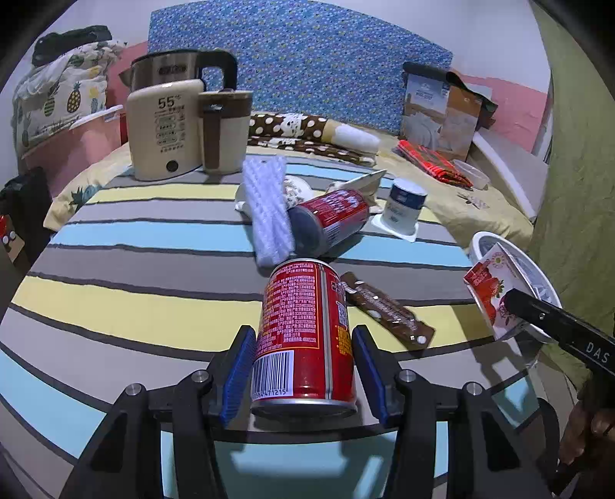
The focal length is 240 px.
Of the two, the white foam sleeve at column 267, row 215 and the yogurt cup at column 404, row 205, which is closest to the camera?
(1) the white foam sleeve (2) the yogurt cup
1

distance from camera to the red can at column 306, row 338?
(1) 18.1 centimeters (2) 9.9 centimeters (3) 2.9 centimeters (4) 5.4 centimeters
2

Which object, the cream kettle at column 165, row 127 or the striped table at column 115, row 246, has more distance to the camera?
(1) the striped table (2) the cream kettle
2

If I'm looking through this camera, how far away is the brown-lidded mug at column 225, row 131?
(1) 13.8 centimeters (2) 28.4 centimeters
2

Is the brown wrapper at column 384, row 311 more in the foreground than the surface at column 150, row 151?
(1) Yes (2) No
1

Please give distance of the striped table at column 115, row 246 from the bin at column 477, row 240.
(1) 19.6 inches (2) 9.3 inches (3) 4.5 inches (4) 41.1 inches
1

